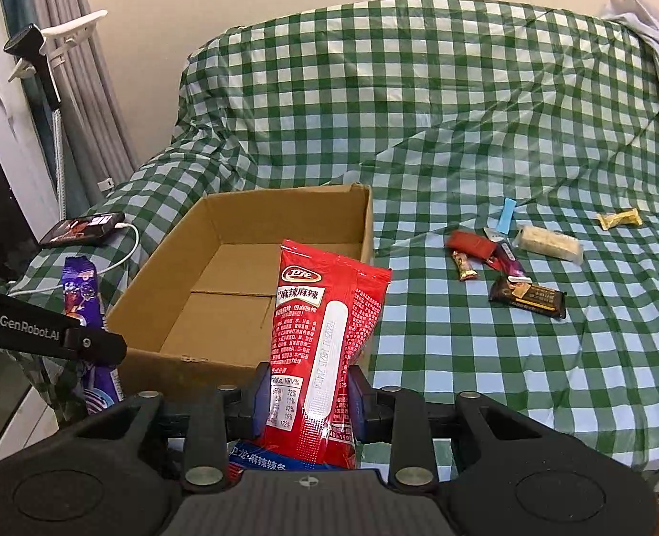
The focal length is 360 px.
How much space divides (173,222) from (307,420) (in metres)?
0.536

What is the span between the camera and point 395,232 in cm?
62.8

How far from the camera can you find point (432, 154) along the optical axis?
665mm

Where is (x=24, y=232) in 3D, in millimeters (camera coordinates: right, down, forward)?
(-1042, -142, 891)

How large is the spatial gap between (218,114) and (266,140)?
0.468 ft

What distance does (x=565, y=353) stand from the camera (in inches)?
14.26

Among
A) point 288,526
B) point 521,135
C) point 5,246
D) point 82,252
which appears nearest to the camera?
point 288,526

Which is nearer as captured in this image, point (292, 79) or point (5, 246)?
point (292, 79)

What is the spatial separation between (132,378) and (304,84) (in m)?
0.667

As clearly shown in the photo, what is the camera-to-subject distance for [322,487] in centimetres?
5.3

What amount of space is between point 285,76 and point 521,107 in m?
0.511

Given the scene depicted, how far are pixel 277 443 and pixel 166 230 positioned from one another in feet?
1.708

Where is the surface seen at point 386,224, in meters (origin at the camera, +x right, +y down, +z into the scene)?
(0.104, -0.081, 0.649)

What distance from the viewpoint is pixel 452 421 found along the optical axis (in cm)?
8.7

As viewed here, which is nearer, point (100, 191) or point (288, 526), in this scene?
point (288, 526)

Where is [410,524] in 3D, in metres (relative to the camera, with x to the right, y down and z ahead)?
(0.013, 0.038, 0.043)

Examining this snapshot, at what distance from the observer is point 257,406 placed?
3.89 inches

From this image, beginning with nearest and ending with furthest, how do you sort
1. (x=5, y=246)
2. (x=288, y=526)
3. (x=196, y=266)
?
(x=288, y=526)
(x=196, y=266)
(x=5, y=246)

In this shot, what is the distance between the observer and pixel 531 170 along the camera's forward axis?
632 millimetres

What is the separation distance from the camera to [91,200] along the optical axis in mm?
860

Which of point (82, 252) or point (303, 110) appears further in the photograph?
point (303, 110)

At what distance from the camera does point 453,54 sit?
0.625 meters
